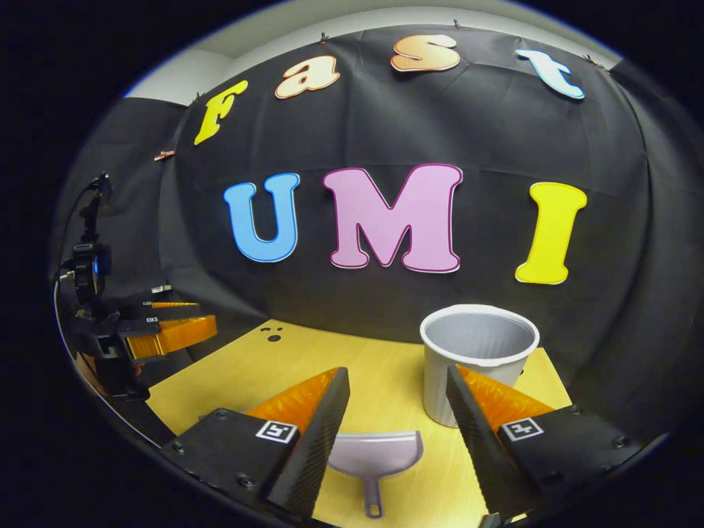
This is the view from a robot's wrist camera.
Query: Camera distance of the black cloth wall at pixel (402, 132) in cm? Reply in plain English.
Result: The camera is 47.9cm from the black cloth wall at pixel (402, 132).
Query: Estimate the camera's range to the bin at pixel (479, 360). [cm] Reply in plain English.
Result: Roughly 26.2cm.
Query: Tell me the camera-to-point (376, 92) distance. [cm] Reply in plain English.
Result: About 46.1cm.
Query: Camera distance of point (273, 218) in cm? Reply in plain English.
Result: Roughly 69.8cm.
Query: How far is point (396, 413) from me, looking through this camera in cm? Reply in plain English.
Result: It's about 41.6cm away.
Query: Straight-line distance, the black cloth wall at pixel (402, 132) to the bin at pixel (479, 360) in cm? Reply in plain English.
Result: ~56.6cm
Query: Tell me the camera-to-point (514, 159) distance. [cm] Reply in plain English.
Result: Somewhere near 40.0cm.
